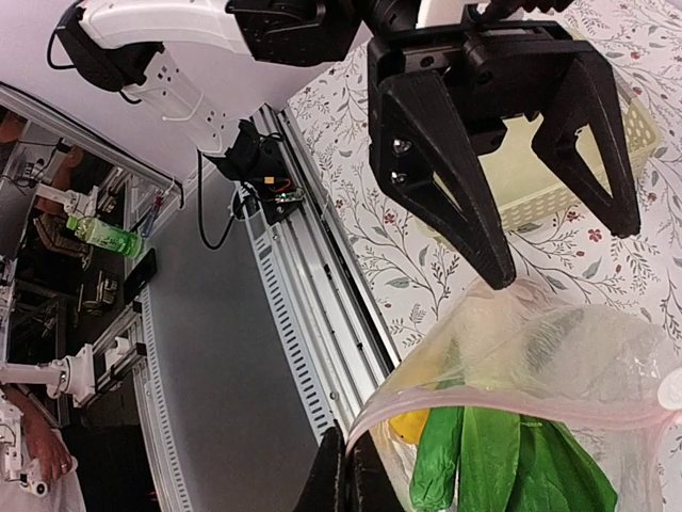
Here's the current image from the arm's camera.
Query: Say the depth of point [137, 77]. Report lengths in millimetres.
Result: ~323 mm
Query: Which is the far one, point [291, 79] or point [478, 88]?
Result: Point [291, 79]
Query: What is the distance between the camera and point [233, 150]? Report lengths in millimetres.
Result: ~511 mm
Query: Which has the larger depth value, point [233, 331] or point [233, 208]?
Result: Point [233, 208]
Query: Depth estimate for point [161, 464], please. Report lengths in millimetres.
Result: ~593 mm
Query: Distance from point [478, 88] to point [233, 150]? Report lengths in millimetres.
Result: ~446 mm
